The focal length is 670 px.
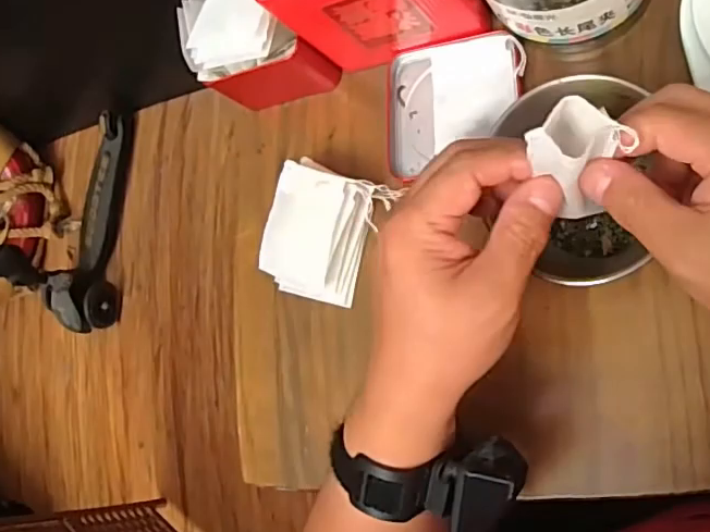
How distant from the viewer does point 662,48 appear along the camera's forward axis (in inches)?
14.81

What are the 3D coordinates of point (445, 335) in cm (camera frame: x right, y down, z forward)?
(3.9, 3.1, 29.3)

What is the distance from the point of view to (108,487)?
5.119ft

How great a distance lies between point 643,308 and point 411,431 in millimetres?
161

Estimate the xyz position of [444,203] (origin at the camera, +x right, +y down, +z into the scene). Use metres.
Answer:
(0.039, -0.027, 0.288)

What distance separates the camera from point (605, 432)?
0.370 m

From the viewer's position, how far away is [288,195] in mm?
459

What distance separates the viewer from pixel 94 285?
1.506m

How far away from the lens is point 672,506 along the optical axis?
453 mm

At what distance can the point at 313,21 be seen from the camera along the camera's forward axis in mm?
416

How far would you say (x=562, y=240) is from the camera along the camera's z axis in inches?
15.43

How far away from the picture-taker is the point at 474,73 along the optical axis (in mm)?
438

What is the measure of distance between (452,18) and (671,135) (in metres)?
0.219

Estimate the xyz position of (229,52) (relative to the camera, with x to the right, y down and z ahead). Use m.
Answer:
(-0.089, -0.138, 0.429)

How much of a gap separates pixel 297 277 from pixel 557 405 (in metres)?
0.193
